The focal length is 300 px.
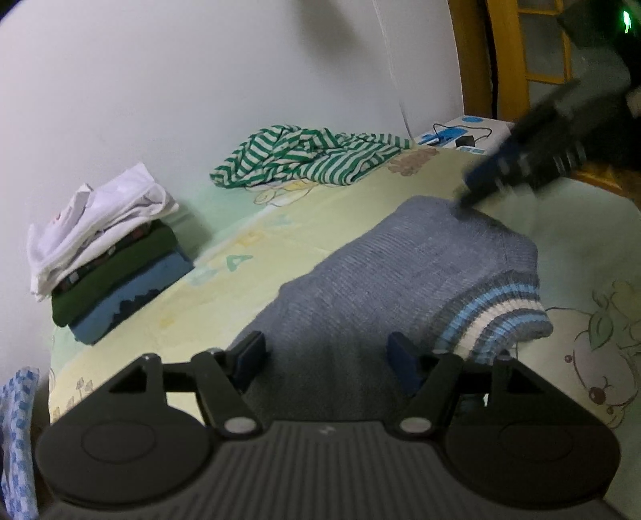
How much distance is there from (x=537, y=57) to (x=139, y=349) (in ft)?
5.587

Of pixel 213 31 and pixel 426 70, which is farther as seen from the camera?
pixel 426 70

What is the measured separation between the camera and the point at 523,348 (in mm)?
185

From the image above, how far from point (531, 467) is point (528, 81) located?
1.628 metres

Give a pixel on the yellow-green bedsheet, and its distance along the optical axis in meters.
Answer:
(280, 236), 0.387 meters

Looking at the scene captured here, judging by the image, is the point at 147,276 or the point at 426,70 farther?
the point at 426,70

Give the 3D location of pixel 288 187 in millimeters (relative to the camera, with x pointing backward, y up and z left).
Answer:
(-511, 143, 73)

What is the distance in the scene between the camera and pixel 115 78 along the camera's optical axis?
36.0 cm

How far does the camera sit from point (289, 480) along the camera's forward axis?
0.142 ft

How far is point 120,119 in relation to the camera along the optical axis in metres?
0.404

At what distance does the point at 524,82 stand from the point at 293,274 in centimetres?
149.9

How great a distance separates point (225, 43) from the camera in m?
0.475

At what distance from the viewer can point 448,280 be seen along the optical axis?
0.526ft

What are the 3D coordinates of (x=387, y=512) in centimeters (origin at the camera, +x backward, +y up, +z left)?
(-3.5, -3.9, -0.9)

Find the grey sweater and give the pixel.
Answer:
(405, 280)

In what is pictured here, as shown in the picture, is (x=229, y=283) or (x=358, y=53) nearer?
(x=229, y=283)

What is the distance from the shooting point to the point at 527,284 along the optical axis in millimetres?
153

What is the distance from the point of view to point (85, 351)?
29.2 cm

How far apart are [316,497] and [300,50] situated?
31.72 inches
